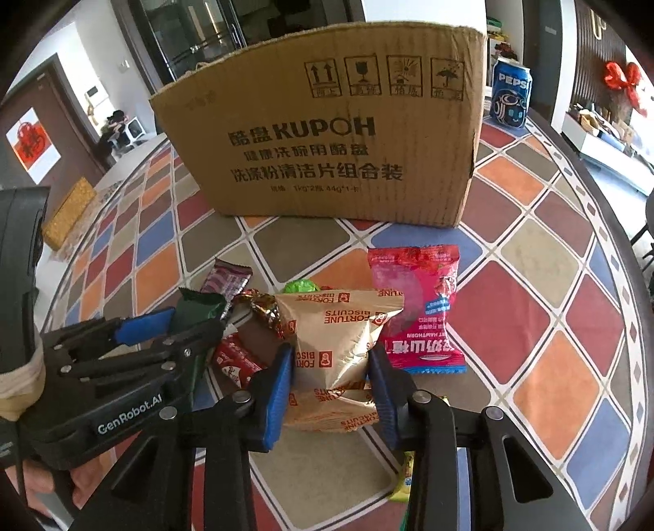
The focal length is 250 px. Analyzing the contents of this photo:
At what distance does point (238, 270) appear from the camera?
7.60 inches

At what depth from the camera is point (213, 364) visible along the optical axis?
162 mm

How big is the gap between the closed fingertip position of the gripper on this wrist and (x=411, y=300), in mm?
50

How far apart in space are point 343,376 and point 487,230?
0.550 ft

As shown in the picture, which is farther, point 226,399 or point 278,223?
point 278,223

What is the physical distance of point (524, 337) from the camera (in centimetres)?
12.8

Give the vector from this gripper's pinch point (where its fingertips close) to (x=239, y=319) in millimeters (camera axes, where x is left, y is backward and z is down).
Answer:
(69, -49, -8)

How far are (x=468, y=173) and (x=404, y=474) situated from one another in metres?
0.177

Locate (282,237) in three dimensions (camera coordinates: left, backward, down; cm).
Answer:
(4.2, -21.3, -3.8)

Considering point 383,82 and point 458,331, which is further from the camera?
point 458,331

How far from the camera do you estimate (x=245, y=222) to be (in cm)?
23.5

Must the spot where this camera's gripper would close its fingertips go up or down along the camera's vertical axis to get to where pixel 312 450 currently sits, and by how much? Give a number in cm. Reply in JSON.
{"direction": "down", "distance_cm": 6.2}

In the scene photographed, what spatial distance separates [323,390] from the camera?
10.1 cm

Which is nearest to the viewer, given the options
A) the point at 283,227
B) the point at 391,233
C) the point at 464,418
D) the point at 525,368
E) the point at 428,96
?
the point at 464,418

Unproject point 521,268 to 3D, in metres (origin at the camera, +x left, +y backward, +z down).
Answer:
(-0.147, -0.153, -0.010)

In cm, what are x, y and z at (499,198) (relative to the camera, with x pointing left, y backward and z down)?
(-16.2, -19.2, -8.0)

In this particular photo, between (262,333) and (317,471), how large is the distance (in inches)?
3.92

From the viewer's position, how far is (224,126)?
14.2 cm

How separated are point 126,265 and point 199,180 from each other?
0.585 ft

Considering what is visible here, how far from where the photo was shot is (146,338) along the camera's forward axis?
0.142 metres

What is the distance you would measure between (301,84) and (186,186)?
0.292m

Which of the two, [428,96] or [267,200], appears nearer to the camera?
[428,96]

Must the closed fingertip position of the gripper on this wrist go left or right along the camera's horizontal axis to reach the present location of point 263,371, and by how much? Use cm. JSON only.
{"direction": "left", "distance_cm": 2.8}

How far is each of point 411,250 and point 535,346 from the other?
0.361 ft

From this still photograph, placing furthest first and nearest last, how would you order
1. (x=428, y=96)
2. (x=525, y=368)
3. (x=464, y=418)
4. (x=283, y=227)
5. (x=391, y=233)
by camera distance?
(x=283, y=227) > (x=391, y=233) > (x=525, y=368) > (x=428, y=96) > (x=464, y=418)

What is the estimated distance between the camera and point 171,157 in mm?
426

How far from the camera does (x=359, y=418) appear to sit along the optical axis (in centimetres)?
11.3
